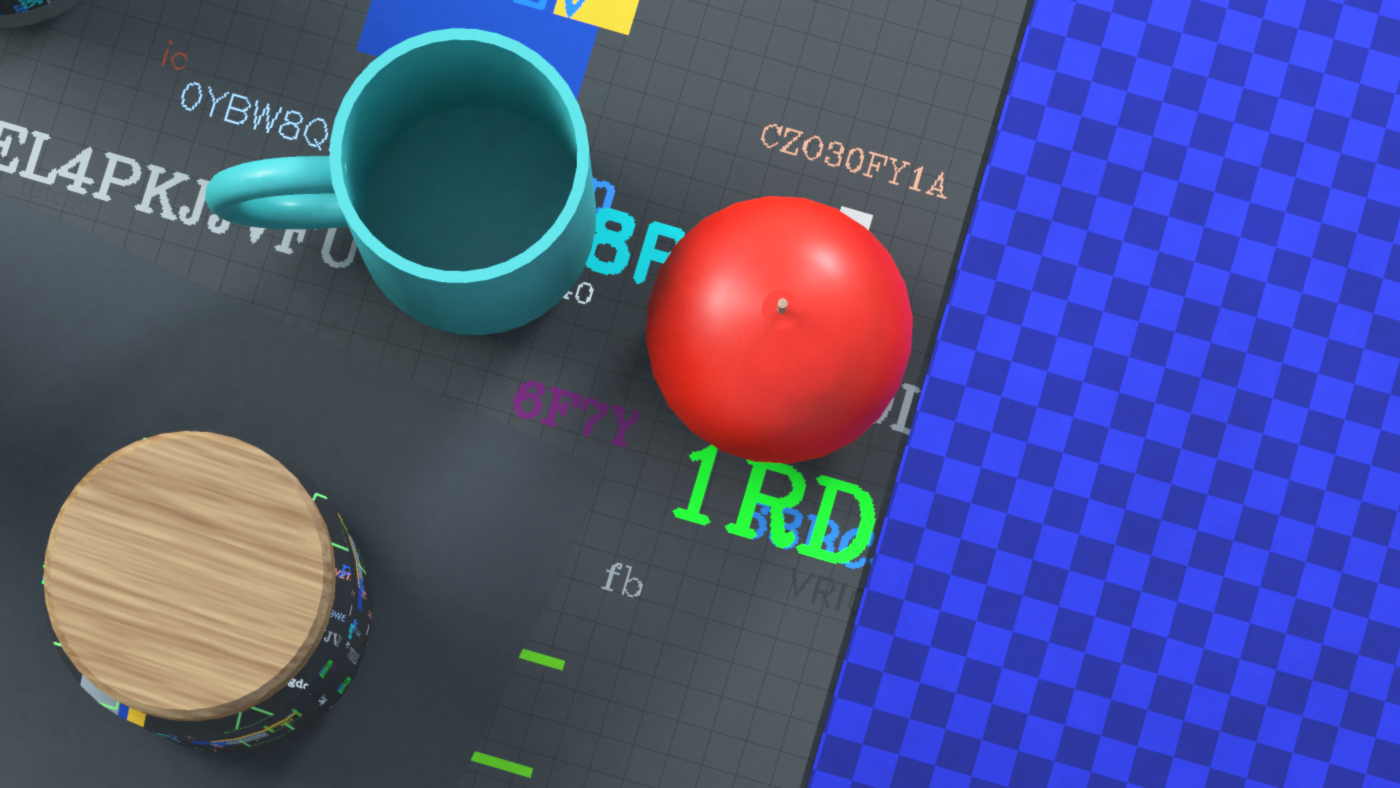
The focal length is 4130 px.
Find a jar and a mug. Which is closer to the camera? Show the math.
Jar: pixel (207, 591), depth: about 104.3 cm
Mug: pixel (444, 181), depth: about 115.8 cm
Depths: 104.3 < 115.8
Answer: jar
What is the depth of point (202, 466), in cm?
104.8
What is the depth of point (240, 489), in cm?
104.7
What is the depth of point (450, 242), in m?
1.156
